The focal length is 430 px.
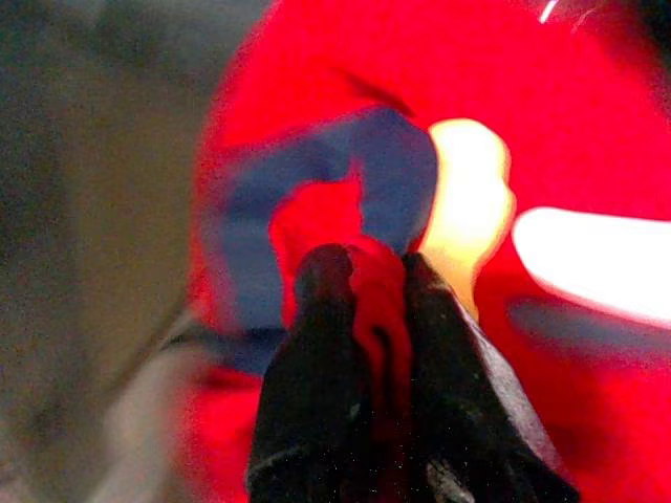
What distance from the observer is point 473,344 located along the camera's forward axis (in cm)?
6.2

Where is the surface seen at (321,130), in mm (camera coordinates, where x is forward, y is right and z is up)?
(112, -3, 31)

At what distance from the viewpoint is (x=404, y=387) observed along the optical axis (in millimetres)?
64

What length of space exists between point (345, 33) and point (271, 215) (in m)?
0.051

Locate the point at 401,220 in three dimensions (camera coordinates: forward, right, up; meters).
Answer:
(0.096, 0.015, 0.006)

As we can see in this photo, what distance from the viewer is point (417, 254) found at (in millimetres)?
89

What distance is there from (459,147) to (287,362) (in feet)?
0.219

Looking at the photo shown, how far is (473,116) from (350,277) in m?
0.055

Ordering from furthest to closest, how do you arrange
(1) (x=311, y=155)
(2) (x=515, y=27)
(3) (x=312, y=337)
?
(1) (x=311, y=155) > (2) (x=515, y=27) > (3) (x=312, y=337)

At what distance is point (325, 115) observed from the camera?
0.365 ft

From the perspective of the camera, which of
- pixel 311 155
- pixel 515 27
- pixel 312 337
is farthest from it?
pixel 311 155

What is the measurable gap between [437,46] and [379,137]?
24 millimetres

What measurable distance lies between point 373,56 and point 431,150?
2.7cm

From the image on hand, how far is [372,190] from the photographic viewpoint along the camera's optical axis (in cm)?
10.2

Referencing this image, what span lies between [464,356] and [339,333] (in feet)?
0.060

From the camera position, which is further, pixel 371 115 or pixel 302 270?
pixel 371 115

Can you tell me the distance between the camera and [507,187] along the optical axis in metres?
0.099

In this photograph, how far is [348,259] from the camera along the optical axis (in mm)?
77

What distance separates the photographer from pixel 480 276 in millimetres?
104

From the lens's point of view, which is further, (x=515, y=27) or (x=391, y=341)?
(x=515, y=27)

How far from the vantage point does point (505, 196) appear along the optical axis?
0.324 feet

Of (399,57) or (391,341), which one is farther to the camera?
(399,57)

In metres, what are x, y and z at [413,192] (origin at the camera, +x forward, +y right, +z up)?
(0.098, 0.018, 0.013)
